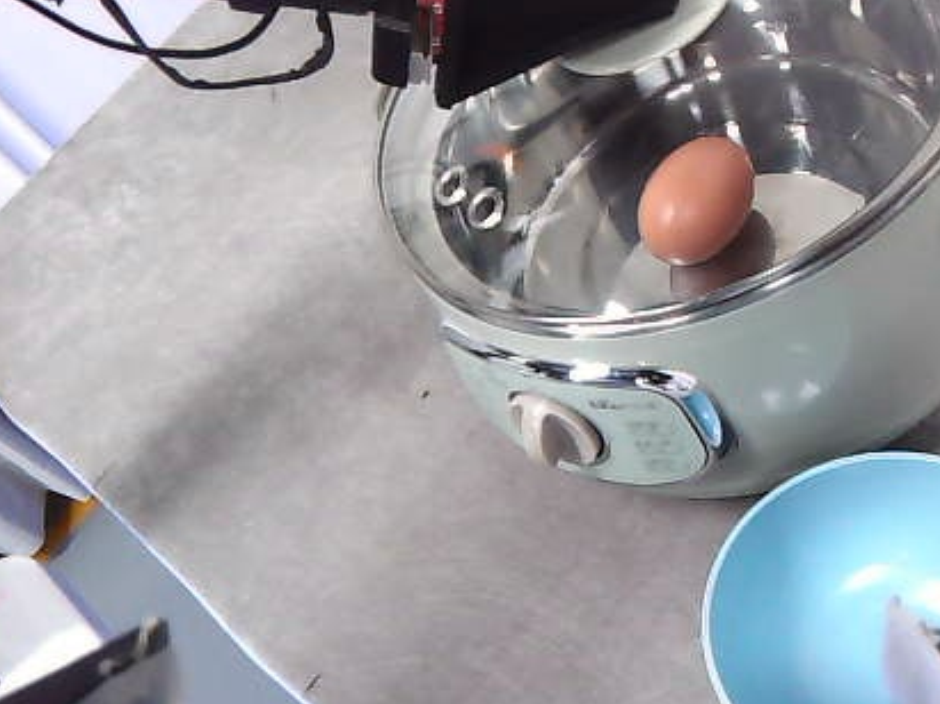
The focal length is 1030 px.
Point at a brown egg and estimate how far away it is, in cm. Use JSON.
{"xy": [696, 195], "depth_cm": 41.7}
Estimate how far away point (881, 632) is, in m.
0.379
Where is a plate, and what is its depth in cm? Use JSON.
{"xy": [870, 593], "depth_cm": 38.5}
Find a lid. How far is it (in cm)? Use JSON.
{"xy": [870, 42], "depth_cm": 42.7}
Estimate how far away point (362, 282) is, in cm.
60.6
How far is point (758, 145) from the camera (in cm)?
48.8
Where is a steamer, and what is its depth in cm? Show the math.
Location: (799, 364)
Edges: (660, 26), (916, 424)
Apparent span = sqrt((916 - 660)^2 + (424 - 26)^2) = 473 px
Actual span ≈ 17.2 cm
Depth = focal length * actual span / apparent span = 1030 * 17.2 / 473 = 37.5 cm
